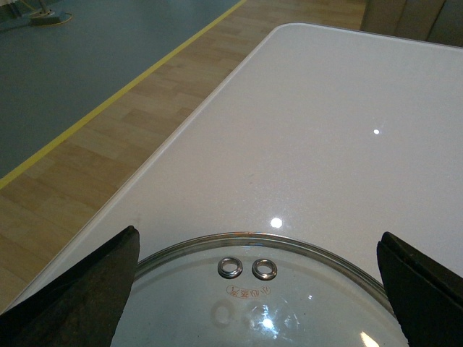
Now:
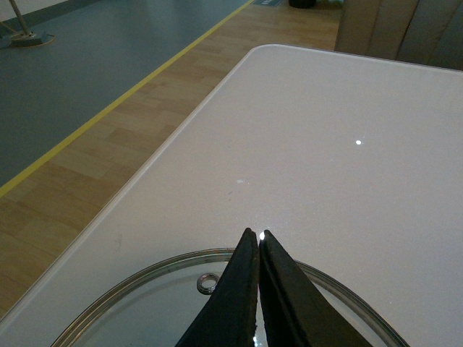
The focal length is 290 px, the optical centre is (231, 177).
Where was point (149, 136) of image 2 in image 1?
[164, 118]
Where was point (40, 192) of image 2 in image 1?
[57, 170]
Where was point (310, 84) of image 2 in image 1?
[336, 66]
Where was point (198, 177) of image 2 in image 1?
[218, 159]
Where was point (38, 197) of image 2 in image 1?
[56, 175]
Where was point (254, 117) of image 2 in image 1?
[276, 99]
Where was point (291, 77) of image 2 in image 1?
[316, 59]
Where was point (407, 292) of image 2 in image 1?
hidden
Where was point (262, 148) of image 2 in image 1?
[285, 132]
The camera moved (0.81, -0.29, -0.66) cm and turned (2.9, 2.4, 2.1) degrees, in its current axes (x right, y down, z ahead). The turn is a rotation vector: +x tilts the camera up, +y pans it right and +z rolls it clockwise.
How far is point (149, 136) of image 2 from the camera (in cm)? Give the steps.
In image 1: (164, 118)
Lens distortion: small
Corrected for the turn = (164, 118) rotated by (-2.9, -2.4, -2.1) degrees = (150, 135)
Disparity in x = 150 - 149 = 1 px, too small to triangulate
Depth ~ 152.4 cm
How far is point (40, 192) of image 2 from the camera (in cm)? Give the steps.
In image 1: (57, 170)
Lens distortion: small
Corrected for the turn = (57, 170) rotated by (-2.9, -2.4, -2.1) degrees = (40, 191)
Disparity in y = 191 - 192 = -1 px, too small to triangulate
Depth ~ 126.2 cm
